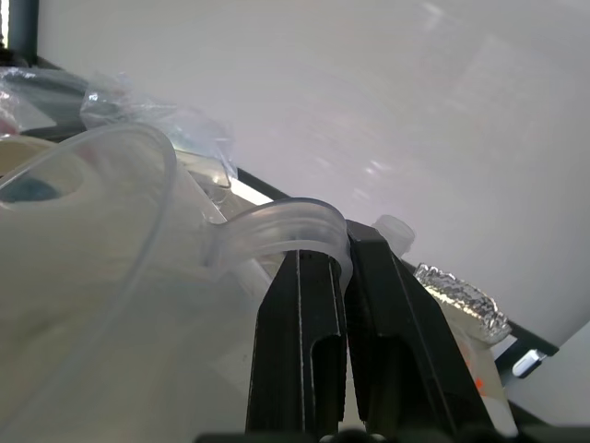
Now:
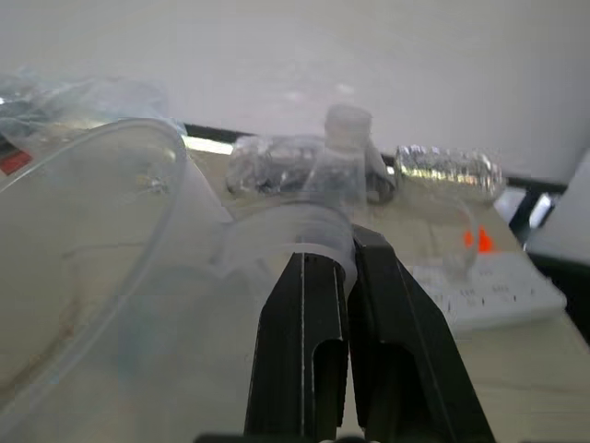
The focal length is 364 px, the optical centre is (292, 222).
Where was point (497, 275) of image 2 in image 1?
hidden
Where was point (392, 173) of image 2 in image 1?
hidden
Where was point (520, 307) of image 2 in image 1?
out of view
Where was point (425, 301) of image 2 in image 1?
on the gripper
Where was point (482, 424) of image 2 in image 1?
on the gripper
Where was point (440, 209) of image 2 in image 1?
hidden
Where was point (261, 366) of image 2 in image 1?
on the gripper
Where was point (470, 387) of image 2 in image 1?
on the gripper
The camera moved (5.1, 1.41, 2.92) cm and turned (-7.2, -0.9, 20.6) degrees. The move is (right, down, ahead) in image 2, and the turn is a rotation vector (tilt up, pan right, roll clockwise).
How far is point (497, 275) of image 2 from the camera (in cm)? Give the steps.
Same point in image 1: hidden, so can't triangulate
Depth ≈ 40.0 cm
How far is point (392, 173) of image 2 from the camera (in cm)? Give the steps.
Same point in image 1: hidden, so can't triangulate
Depth ≈ 53.5 cm
